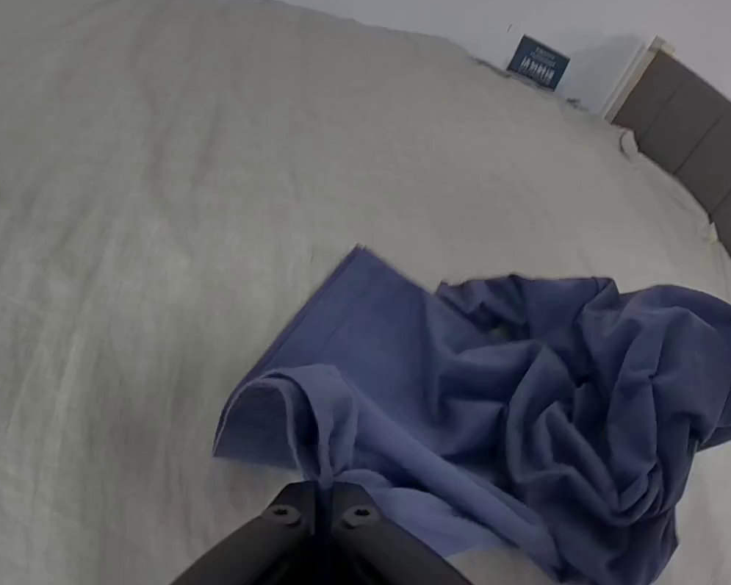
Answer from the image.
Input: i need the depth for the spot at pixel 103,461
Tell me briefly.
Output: About 16.4 cm.
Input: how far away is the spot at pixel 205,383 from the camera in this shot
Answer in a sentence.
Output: I'd say 21.2 cm.
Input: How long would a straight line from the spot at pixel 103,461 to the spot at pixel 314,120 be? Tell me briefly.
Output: About 37.8 cm apart.
